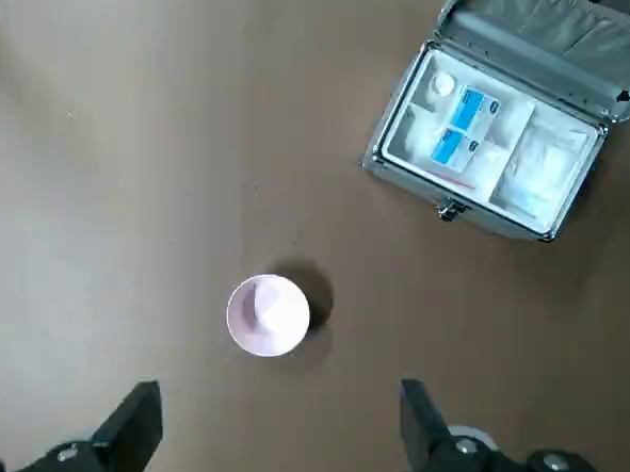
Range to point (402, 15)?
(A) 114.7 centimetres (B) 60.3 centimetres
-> B
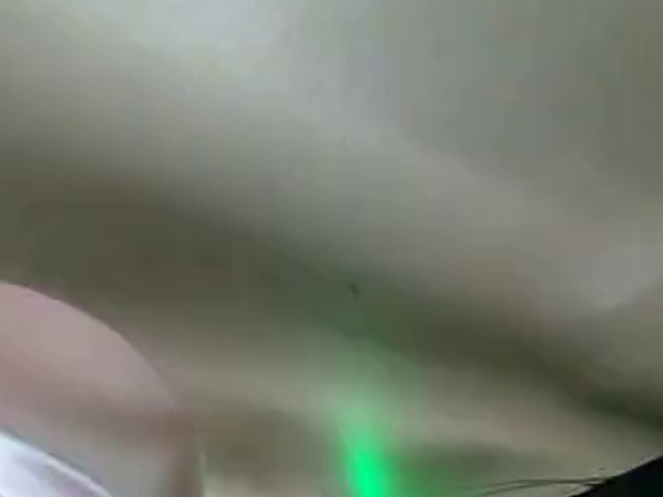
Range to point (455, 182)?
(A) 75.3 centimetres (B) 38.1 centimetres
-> B
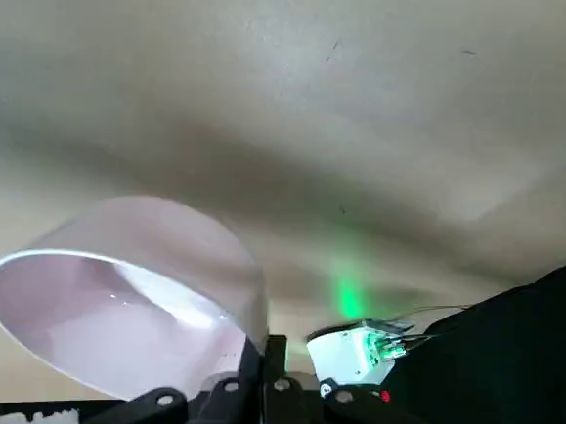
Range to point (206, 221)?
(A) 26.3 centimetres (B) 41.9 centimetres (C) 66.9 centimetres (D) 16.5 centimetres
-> D
